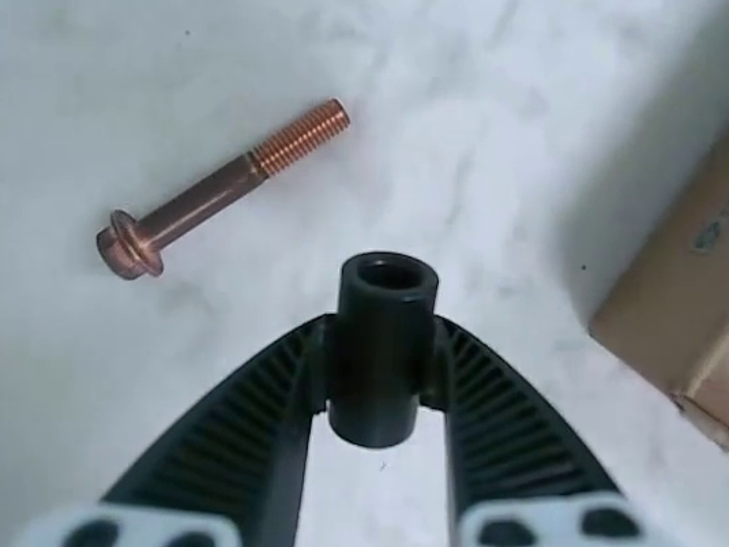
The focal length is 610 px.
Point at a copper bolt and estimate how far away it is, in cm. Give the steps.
Location: (222, 188)
Edges: (104, 260), (317, 148)
Apparent span = √((317 − 104)² + (260 − 148)²) = 241 px
Physical span ≈ 6.3 cm
Distance = focal length × physical span / apparent span = 610 × 6.3 / 241 = 15.9 cm
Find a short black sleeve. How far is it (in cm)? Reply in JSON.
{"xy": [386, 373], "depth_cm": 12.3}
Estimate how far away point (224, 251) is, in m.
0.174
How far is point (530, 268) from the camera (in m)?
0.180
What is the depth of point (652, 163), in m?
0.178
